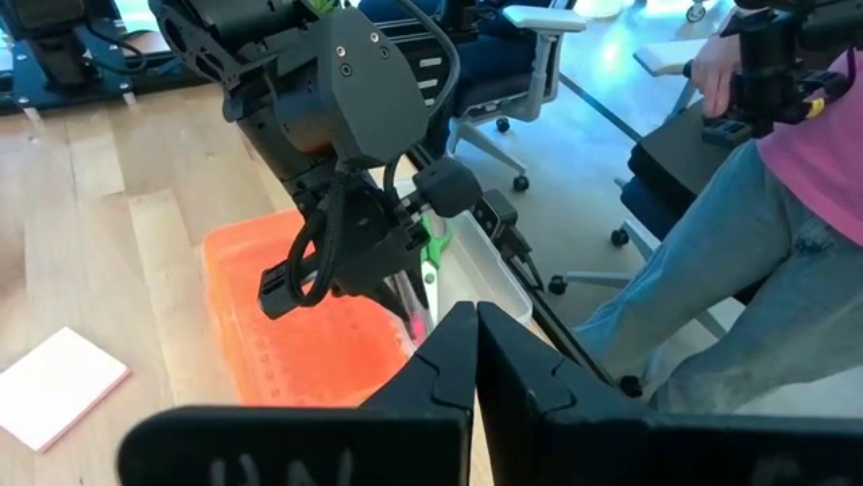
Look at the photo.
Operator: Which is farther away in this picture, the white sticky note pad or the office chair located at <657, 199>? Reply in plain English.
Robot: Between the office chair located at <657, 199> and the white sticky note pad, the one that lies farther from the camera is the office chair.
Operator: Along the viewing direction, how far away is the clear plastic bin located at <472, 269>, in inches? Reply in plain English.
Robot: The range from the camera to the clear plastic bin located at <472, 269> is 19.0 inches.
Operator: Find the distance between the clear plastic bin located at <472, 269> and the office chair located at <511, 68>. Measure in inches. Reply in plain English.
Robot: Straight-line distance, the clear plastic bin located at <472, 269> to the office chair located at <511, 68>: 44.8 inches.
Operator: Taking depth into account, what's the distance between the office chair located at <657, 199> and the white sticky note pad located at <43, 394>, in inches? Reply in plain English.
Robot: The real-world distance between the office chair located at <657, 199> and the white sticky note pad located at <43, 394> is approximately 43.9 inches.
